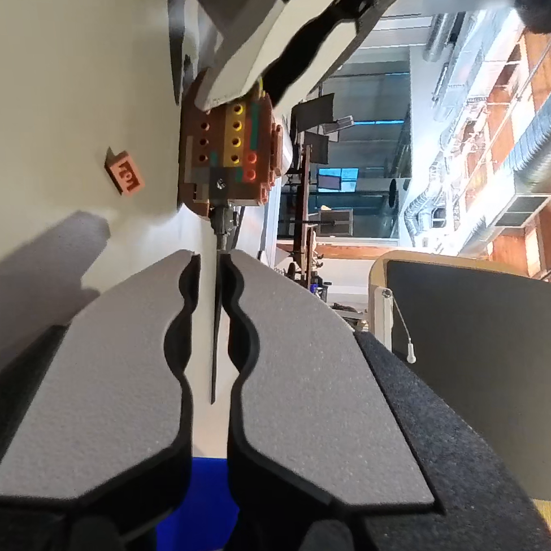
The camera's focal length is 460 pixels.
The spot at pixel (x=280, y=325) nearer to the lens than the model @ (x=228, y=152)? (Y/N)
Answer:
Y
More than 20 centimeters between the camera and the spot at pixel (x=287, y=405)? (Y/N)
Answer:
N
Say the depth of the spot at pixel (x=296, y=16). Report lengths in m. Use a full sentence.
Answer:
The spot at pixel (x=296, y=16) has a depth from the camera of 0.208 meters.
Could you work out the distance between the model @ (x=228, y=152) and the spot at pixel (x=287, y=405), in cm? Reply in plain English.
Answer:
Straight-line distance, the model @ (x=228, y=152) to the spot at pixel (x=287, y=405): 16.8 centimeters.
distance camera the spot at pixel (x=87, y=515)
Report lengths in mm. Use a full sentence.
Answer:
Relative to the camera, the spot at pixel (x=87, y=515) sits at a depth of 59 millimeters.
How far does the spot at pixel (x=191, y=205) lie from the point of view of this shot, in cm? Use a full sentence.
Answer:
From where the picture was taken, the spot at pixel (x=191, y=205) is about 22.7 centimeters away.
